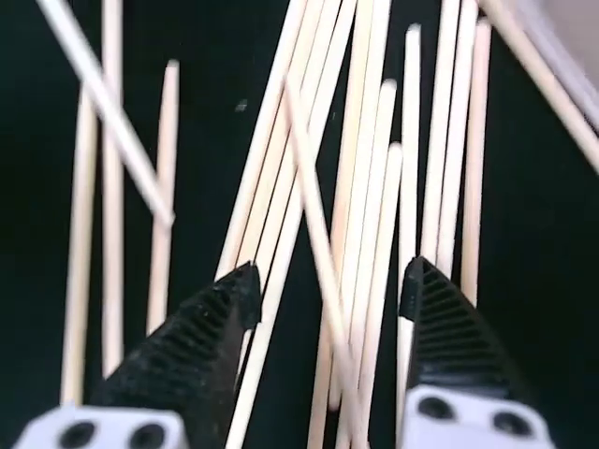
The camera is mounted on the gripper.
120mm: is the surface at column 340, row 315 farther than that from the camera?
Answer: Yes.
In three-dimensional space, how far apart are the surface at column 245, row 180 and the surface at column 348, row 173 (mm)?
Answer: ~37mm.
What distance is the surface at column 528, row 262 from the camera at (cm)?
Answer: ~16.4cm.
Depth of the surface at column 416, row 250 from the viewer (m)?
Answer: ~0.159m.
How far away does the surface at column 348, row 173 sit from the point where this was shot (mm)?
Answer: ~153mm.
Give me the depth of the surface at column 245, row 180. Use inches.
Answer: ~5.9in.
